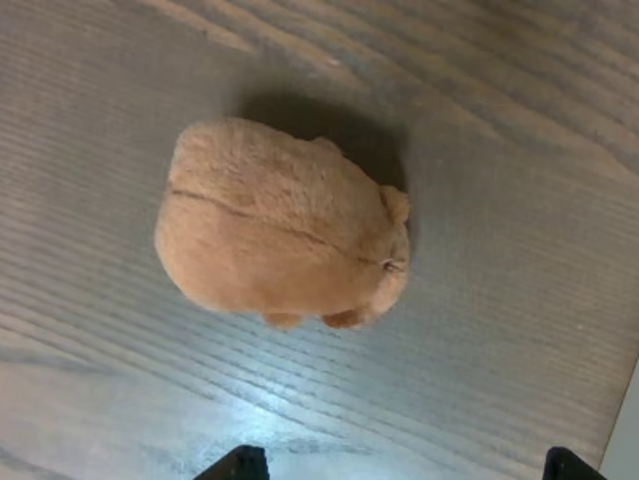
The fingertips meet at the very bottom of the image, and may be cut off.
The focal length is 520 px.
The left-right offset of the brown plush toy with respect to the end effector is 39 mm left.
Seen from the wrist camera, the brown plush toy sits off the gripper axis vertically, at 5 mm up.
The remaining forward travel before the fingers are even with the brown plush toy is 105 mm.
